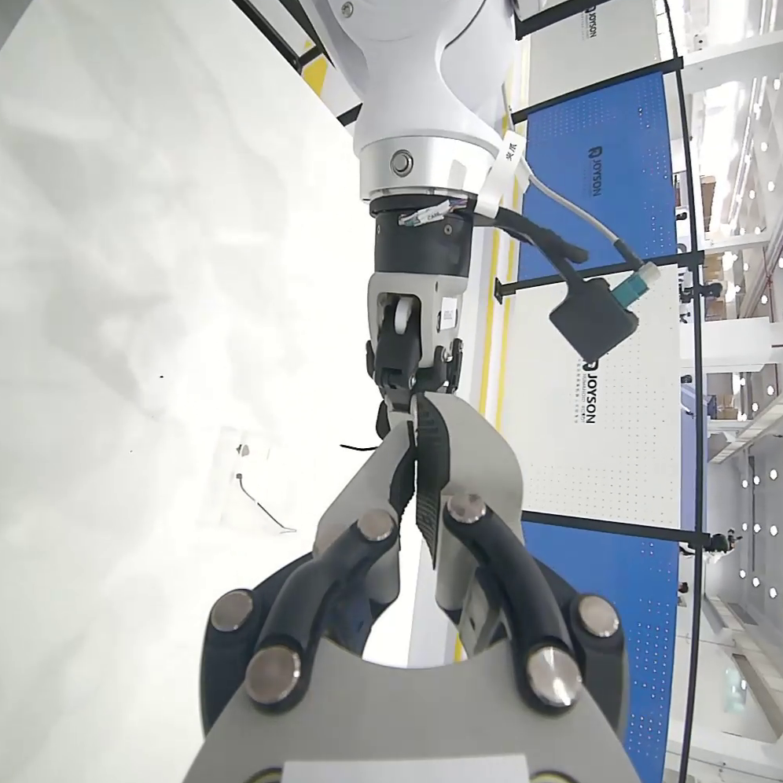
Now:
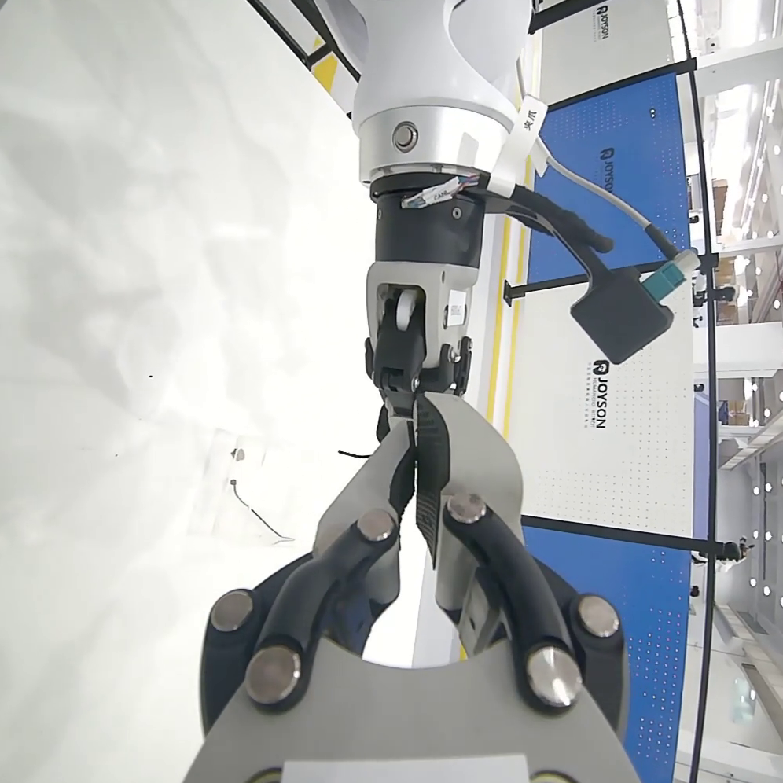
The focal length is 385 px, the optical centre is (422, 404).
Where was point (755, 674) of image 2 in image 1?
[746, 664]
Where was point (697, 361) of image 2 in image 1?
[685, 356]
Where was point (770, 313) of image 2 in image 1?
[757, 308]
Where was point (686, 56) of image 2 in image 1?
[673, 55]
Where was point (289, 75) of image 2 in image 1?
[283, 83]
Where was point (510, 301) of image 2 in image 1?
[501, 298]
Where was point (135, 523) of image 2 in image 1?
[147, 515]
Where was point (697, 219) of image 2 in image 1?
[685, 216]
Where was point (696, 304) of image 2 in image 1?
[683, 300]
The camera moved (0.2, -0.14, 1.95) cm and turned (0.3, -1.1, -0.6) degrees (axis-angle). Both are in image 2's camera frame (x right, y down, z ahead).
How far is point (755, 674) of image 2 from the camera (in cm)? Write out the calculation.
In image 1: (746, 664)
Lens distortion: too large to triangulate
Depth ~ 469.6 cm
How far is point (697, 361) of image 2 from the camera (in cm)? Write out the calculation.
In image 1: (685, 356)
Lens distortion: too large to triangulate
Depth ~ 175.3 cm
